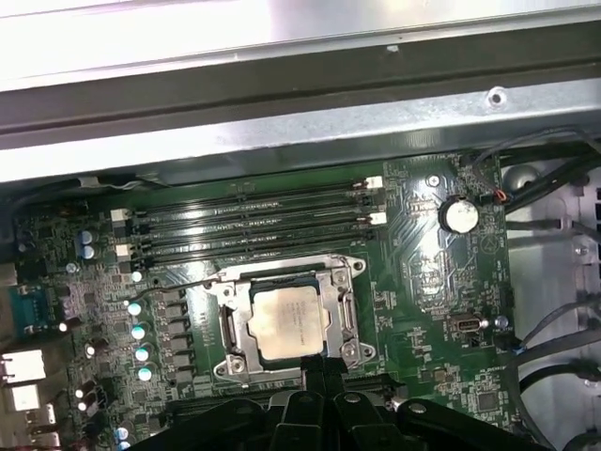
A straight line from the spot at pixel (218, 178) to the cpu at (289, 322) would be 9.9 cm long.
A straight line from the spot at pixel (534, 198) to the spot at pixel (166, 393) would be 27.2 cm long.
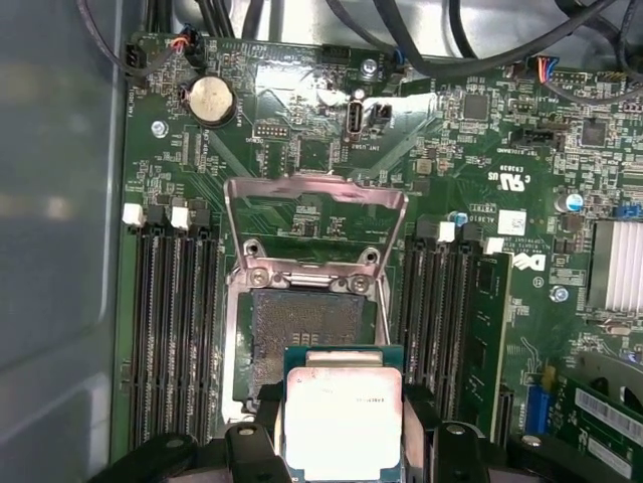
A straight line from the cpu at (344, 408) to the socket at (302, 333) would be 5.3 cm long.
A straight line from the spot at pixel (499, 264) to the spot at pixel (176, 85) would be 16.5 cm long.
